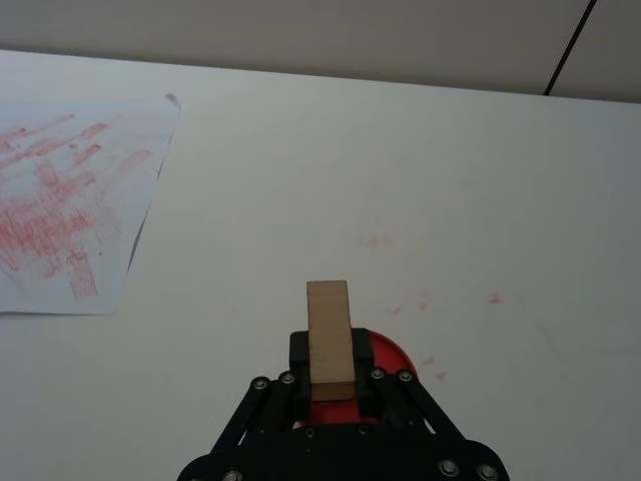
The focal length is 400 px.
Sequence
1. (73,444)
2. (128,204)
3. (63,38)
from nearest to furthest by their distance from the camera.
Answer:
(73,444), (128,204), (63,38)

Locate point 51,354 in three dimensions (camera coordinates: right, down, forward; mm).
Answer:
(-160, 67, 231)

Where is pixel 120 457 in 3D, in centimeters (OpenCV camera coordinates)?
(-10.5, 11.3, 20.2)

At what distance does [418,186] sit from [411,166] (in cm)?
1.9

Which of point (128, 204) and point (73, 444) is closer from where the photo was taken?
point (73, 444)

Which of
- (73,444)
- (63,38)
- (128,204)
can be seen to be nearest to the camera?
(73,444)

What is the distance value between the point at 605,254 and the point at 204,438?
280 millimetres

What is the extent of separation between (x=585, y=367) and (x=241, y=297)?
0.694ft

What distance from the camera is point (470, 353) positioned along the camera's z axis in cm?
23.4

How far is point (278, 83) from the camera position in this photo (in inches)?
13.58

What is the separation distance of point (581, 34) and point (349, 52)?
20.8 centimetres

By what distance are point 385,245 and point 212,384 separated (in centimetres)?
13.8

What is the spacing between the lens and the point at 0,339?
0.23 meters

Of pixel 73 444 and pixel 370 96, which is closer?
pixel 73 444

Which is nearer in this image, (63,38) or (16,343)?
(16,343)

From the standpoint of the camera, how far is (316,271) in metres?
0.26

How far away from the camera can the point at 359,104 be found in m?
0.33

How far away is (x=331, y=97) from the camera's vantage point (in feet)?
1.10

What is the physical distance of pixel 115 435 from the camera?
0.682ft

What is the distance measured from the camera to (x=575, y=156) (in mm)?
307

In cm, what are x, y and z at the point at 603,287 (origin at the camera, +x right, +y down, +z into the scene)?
(18.5, 3.1, 25.6)

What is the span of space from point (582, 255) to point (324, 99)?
229 millimetres

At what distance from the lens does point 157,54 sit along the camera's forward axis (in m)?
0.39
